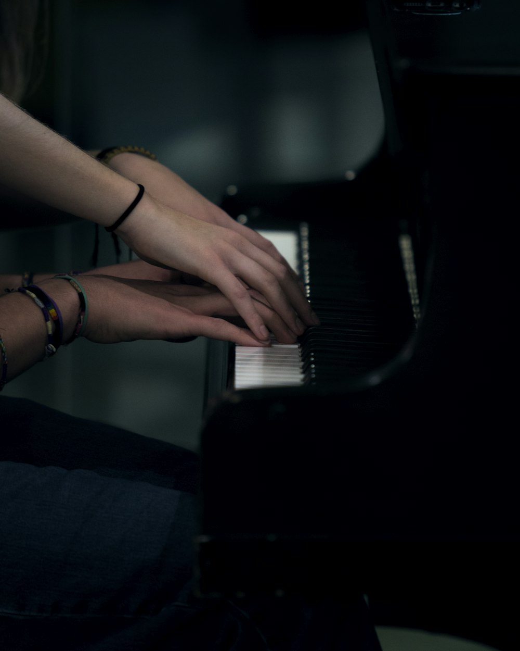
* **the beaded bracelet at (47, 321) major axis length:** 2.6 inches.
